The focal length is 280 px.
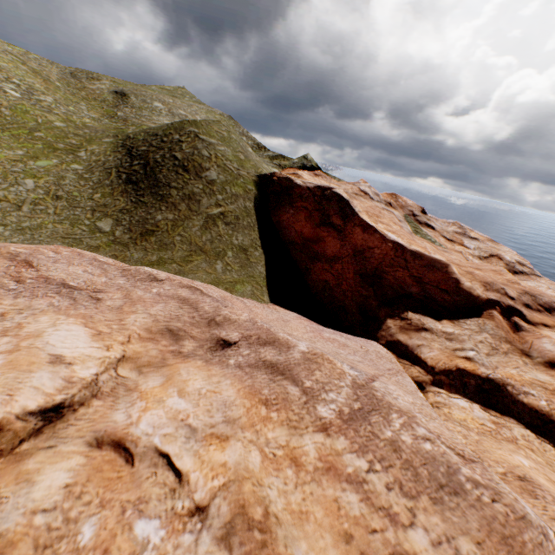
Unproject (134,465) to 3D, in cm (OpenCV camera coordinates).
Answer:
(-508, 669, 988)

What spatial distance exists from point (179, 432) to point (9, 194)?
77.5 feet

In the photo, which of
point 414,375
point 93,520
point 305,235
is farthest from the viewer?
point 305,235

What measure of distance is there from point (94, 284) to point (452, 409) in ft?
76.9

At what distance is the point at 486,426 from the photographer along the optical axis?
651 inches

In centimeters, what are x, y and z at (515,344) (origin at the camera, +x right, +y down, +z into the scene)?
(1961, 554, 2286)

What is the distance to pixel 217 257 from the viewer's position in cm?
2381

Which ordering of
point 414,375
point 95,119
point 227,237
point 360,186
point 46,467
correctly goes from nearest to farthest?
point 46,467, point 414,375, point 227,237, point 360,186, point 95,119

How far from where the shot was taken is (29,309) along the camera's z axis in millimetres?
13789

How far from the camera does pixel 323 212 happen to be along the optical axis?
2706 centimetres

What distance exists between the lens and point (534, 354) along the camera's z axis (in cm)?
2214

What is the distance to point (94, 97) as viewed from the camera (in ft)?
159

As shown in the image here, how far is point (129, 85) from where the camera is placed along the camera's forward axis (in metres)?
60.2

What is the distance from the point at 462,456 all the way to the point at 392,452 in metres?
2.93

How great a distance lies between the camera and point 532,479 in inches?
479

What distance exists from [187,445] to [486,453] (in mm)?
14109

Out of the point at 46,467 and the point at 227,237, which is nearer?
the point at 46,467

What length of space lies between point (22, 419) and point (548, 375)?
3132 cm

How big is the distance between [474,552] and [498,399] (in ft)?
41.2

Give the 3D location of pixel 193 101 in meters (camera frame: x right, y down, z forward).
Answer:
(-22.73, -47.93, 75.38)

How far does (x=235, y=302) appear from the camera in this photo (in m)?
20.5

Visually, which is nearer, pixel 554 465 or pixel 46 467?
pixel 46 467
